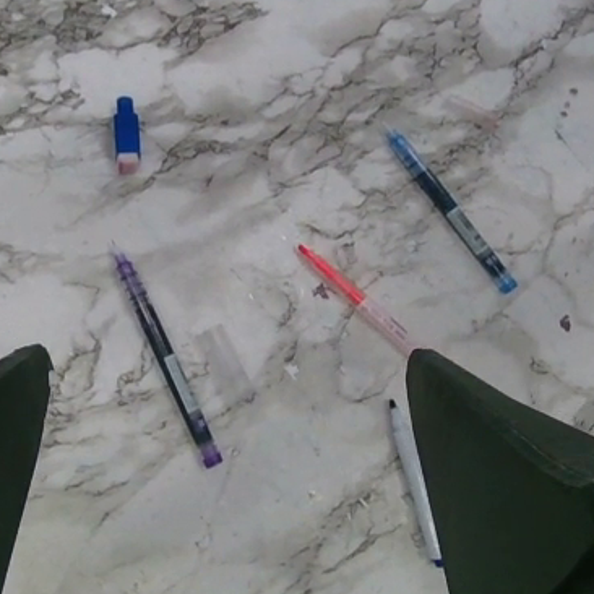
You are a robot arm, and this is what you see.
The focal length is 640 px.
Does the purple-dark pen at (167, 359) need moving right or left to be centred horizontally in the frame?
Right.
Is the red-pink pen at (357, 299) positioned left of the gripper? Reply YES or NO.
NO.
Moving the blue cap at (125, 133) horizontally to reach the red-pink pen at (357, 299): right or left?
Right.
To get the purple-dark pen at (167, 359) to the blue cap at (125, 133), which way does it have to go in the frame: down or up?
Up.
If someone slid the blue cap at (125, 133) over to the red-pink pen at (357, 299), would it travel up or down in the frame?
Down.
